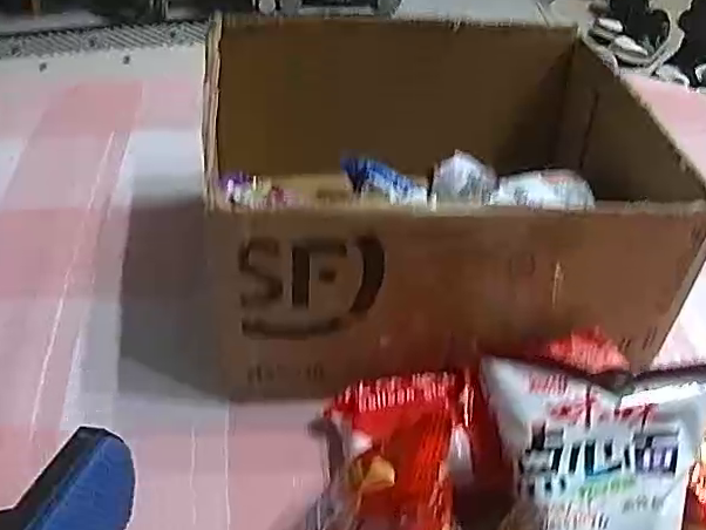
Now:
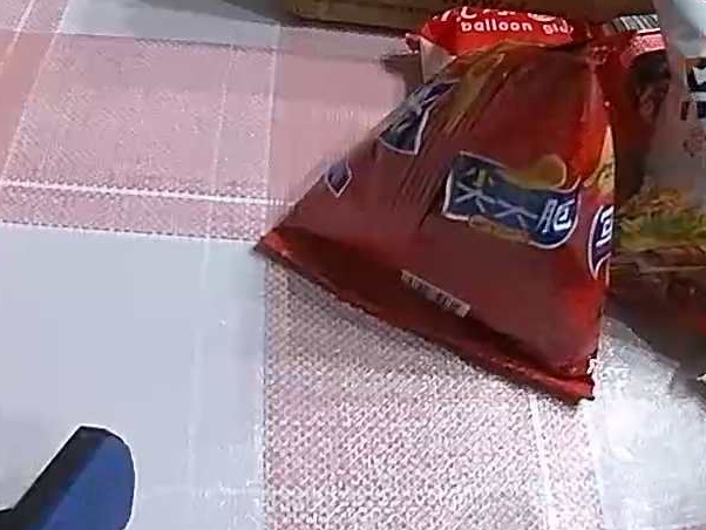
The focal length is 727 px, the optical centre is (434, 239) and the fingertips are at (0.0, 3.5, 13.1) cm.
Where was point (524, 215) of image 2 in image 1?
out of view
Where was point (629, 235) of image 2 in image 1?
out of view
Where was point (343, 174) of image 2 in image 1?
out of view
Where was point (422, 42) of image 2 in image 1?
[334, 416]
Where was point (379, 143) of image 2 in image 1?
out of view
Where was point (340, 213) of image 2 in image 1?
out of view
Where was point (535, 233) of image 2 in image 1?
out of view
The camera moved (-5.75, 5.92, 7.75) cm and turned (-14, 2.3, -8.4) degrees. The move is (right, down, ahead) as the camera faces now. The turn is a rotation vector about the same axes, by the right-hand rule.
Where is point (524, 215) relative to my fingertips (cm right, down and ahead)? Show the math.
Match in image 1: out of view, so can't triangulate
Depth by eye ≈ 16.3 cm
Right of the camera = (x - centre x) · depth / focal length = (524 - 434) · 16.3 / 727 = 2.0 cm
Down from the camera = (y - centre y) · depth / focal length = (215 - 239) · 16.3 / 727 = -0.5 cm
Offset = (right, down, depth) - fingertips = (2.0, -0.5, 16.3) - (0.0, 3.5, 13.1) = (2.0, -4.0, 3.2) cm
Between the fingers? no
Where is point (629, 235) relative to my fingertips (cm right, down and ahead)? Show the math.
Match in image 1: out of view, so can't triangulate
Depth by eye ≈ 19.3 cm
Right of the camera = (x - centre x) · depth / focal length = (629 - 434) · 19.3 / 727 = 5.2 cm
Down from the camera = (y - centre y) · depth / focal length = (235 - 239) · 19.3 / 727 = -0.1 cm
Offset = (right, down, depth) - fingertips = (5.2, -0.1, 19.3) - (0.0, 3.5, 13.1) = (5.2, -3.6, 6.2) cm
Between the fingers? no
